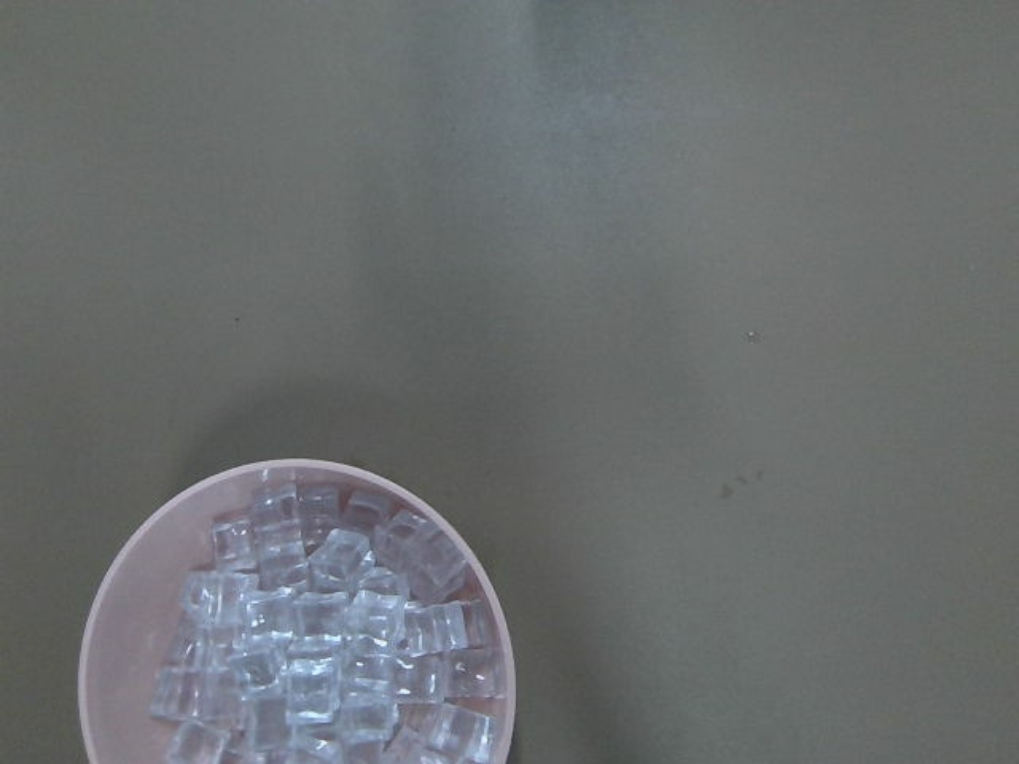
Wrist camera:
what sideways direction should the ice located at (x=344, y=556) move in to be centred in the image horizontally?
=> Right.
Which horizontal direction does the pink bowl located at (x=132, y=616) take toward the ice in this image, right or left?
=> Right.
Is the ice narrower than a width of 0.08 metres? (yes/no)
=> Yes.
